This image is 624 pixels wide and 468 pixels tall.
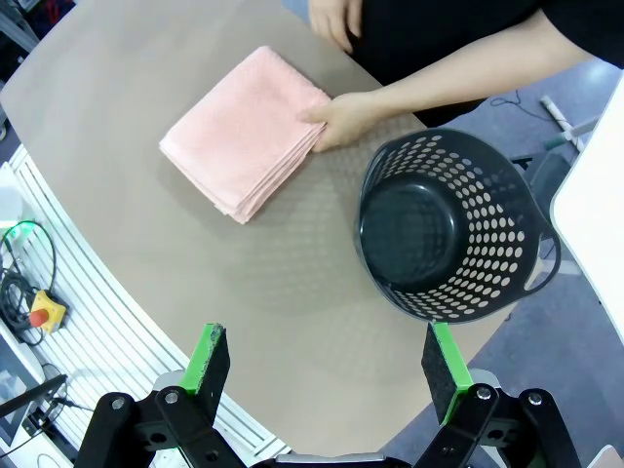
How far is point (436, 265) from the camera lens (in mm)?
603

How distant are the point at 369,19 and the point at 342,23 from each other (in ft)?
0.165

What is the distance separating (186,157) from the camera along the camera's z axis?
53.5 cm

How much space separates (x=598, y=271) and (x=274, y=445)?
2.801 feet

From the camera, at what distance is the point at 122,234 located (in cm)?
58.2

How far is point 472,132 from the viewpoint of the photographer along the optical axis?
1.577 m

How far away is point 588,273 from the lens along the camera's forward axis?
2.050ft

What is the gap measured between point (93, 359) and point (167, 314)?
1.134 feet

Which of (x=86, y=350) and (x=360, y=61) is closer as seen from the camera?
(x=360, y=61)

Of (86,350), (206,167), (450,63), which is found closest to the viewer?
(450,63)

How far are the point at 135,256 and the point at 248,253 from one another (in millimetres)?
212

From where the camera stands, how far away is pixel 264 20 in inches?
23.95

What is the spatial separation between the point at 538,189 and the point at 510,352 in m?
0.872

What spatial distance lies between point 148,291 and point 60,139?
378 mm

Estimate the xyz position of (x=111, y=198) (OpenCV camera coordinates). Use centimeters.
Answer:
(-37.7, -7.6, 58.3)

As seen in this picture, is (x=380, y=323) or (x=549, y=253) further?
(x=549, y=253)

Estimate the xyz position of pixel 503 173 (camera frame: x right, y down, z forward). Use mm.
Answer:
(265, -92, 438)

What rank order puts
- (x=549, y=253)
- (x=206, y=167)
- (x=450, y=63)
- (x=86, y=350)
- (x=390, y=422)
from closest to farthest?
1. (x=450, y=63)
2. (x=206, y=167)
3. (x=390, y=422)
4. (x=86, y=350)
5. (x=549, y=253)

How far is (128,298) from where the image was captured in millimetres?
716

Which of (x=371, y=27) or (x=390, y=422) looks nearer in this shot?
(x=371, y=27)

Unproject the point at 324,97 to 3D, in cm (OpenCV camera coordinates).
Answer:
(1.8, -23.9, 56.1)

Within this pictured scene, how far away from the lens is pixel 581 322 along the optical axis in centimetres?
154.8

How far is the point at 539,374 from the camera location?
152.6cm
